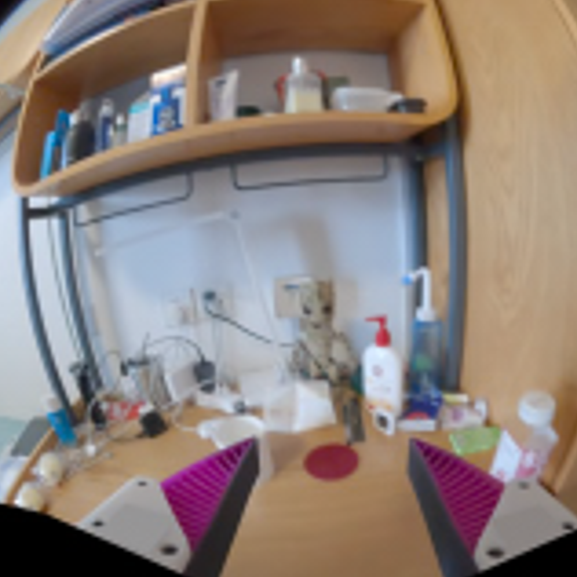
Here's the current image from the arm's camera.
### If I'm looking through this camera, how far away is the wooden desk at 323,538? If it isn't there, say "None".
30.1cm.

